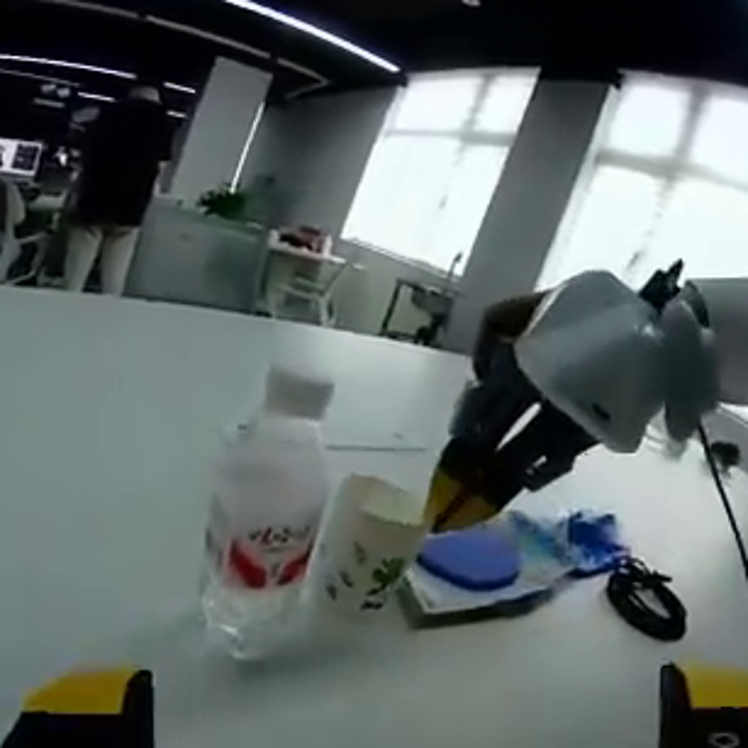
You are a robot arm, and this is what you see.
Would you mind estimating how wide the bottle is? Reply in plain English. I'd say 57 millimeters.
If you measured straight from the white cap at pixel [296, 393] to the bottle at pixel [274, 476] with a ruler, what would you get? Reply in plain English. roughly 41 millimeters
